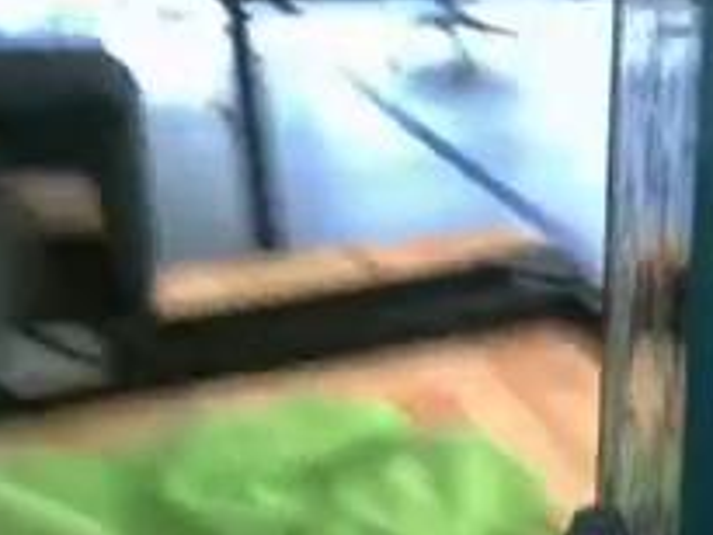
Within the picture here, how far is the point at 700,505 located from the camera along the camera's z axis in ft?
0.21

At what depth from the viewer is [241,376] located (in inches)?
27.23

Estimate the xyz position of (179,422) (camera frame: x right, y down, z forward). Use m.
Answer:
(-0.093, 0.085, 0.646)

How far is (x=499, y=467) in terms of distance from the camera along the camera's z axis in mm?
548

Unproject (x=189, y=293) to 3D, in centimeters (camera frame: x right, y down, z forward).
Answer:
(-10.4, 1.9, 77.6)

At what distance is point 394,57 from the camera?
3.98m

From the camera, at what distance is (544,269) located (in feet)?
2.60

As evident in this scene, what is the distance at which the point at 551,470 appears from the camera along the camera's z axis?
57.1cm

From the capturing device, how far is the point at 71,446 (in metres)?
0.63

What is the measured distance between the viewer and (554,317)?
74.4 cm

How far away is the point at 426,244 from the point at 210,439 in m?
0.35

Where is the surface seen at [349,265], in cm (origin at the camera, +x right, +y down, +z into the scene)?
(-0.2, 0.0, 83.2)

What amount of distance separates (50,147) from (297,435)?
1.141ft

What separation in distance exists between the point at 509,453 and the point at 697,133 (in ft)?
1.69

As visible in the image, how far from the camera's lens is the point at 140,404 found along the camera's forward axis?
666 millimetres
